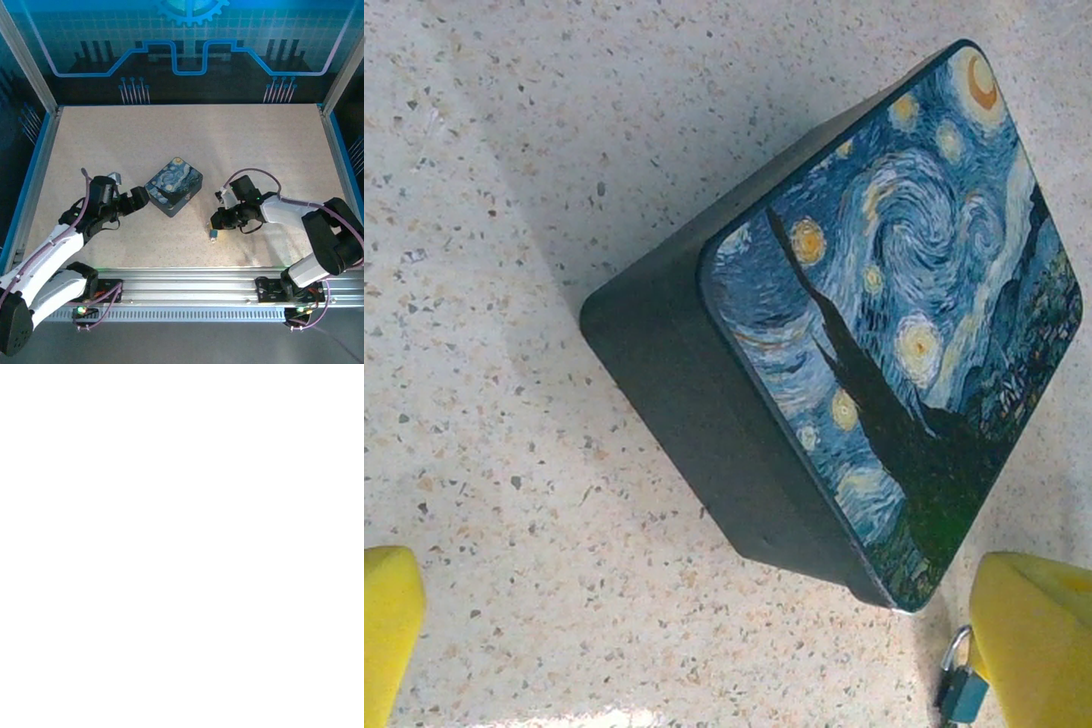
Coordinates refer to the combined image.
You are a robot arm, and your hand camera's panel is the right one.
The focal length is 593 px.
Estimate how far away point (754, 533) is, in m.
0.21
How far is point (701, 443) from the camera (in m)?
0.19
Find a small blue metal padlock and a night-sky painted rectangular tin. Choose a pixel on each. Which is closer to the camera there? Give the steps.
Small blue metal padlock: at (959, 687), depth ~ 29.2 cm
Night-sky painted rectangular tin: at (885, 303), depth ~ 17.7 cm
Depths: 17.7 < 29.2
Answer: night-sky painted rectangular tin
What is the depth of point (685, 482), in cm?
22.1
